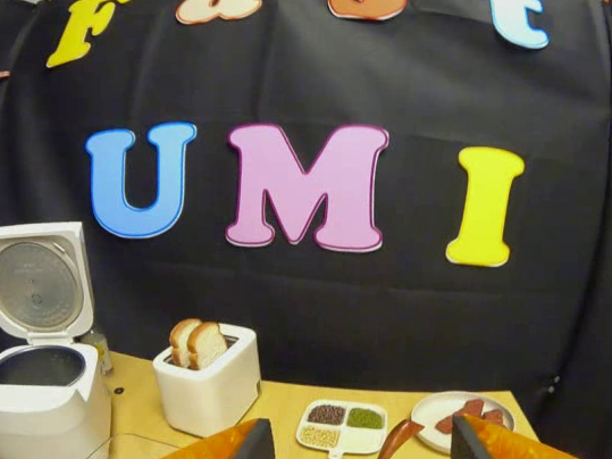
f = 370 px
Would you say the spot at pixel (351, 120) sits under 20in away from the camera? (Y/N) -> N
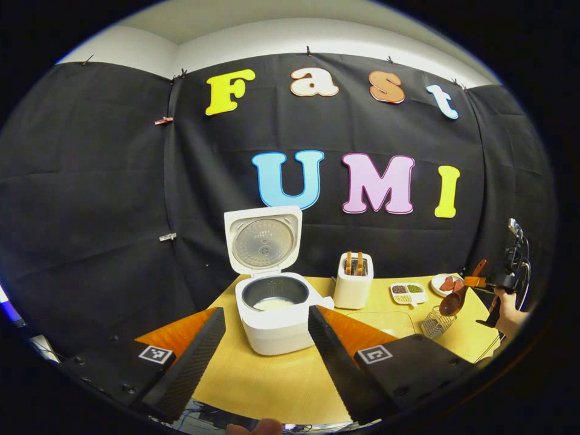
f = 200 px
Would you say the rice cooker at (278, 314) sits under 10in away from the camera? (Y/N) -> N
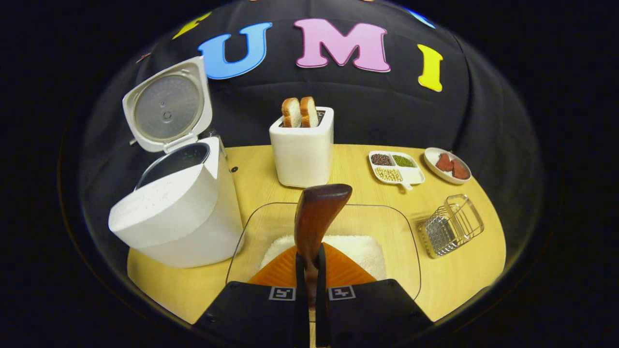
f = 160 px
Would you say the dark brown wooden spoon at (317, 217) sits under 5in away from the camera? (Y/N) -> Y
